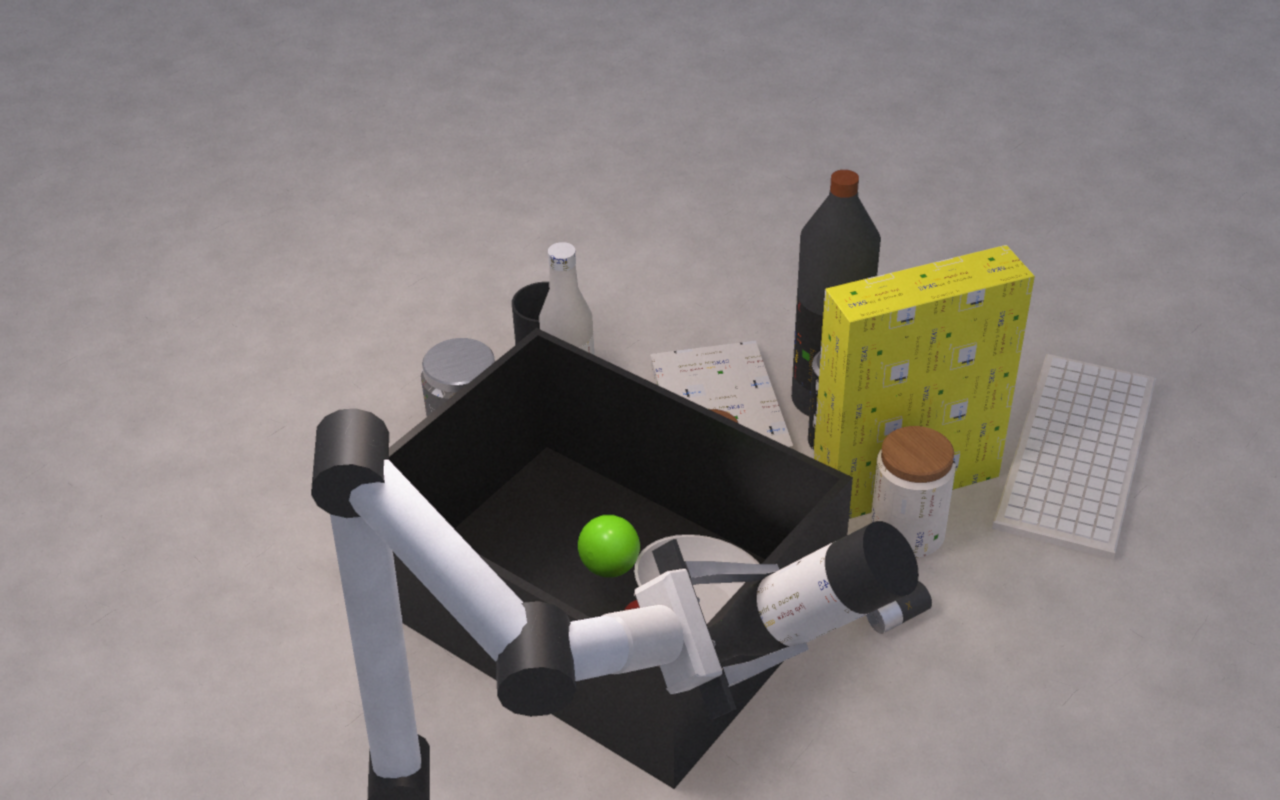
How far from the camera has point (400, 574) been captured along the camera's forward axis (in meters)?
1.61

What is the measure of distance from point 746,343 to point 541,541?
39.4 centimetres

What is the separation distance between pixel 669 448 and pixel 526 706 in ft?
2.17

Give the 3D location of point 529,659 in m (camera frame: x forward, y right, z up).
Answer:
(1.059, -0.073, -0.171)

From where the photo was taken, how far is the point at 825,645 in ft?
5.36

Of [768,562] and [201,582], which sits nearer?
[768,562]

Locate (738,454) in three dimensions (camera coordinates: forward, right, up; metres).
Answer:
(1.649, 0.101, -0.056)

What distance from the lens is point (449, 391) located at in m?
1.78

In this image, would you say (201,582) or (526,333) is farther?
(526,333)

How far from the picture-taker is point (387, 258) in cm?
214.1

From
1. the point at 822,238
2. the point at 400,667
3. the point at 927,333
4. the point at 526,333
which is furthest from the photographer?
the point at 526,333

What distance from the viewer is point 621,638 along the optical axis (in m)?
1.12

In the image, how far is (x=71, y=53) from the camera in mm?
2567

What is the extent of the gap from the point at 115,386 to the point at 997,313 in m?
1.05

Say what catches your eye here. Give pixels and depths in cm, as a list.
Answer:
- box (922, 364): 164.7 cm
- jar (915, 486): 164.7 cm

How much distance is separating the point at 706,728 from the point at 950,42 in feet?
4.62

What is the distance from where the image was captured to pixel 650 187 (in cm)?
225.3

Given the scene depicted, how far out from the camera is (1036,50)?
2.51m
